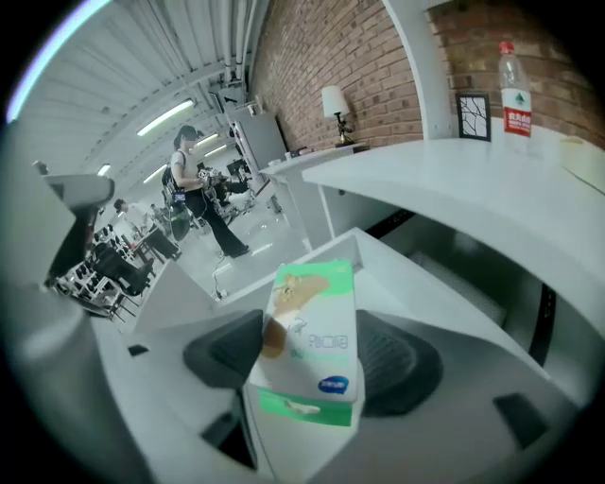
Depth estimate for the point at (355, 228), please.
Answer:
25.6 centimeters.
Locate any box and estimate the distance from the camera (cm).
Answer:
(318, 307), 9.4 centimeters
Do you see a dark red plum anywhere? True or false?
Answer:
False.
